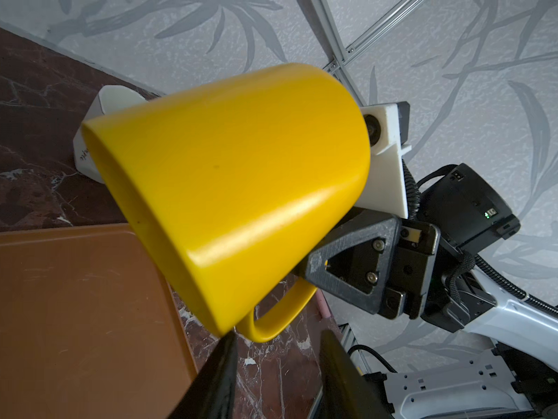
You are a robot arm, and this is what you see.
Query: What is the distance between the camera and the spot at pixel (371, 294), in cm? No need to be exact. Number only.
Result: 16
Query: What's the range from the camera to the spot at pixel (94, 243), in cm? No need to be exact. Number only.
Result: 30
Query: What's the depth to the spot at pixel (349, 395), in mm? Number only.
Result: 62
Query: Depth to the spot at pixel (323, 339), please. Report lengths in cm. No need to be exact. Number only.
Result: 9
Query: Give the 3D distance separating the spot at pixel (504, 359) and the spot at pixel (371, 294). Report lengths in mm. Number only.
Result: 383
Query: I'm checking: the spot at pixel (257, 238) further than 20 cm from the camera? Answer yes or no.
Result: No.
